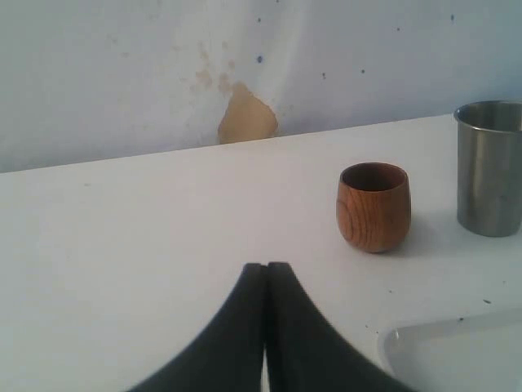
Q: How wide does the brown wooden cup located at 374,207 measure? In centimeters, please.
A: Something like 7.1 cm.
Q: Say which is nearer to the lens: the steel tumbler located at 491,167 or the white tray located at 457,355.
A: the white tray
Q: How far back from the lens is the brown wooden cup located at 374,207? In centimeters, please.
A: Roughly 37.9 cm from the viewpoint.
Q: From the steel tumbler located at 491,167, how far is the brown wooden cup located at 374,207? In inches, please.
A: Best guess: 4.4 in.
